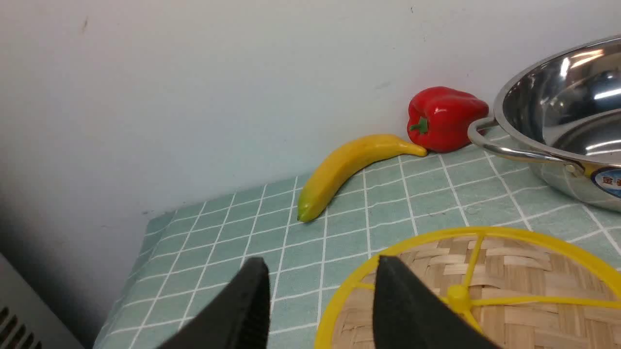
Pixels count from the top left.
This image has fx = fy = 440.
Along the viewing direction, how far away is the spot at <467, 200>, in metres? about 0.427 metres
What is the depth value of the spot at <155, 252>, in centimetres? about 53.7 centimetres
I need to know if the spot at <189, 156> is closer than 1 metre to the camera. yes
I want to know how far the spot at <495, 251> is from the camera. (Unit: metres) about 0.355 metres
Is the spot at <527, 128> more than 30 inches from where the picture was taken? no
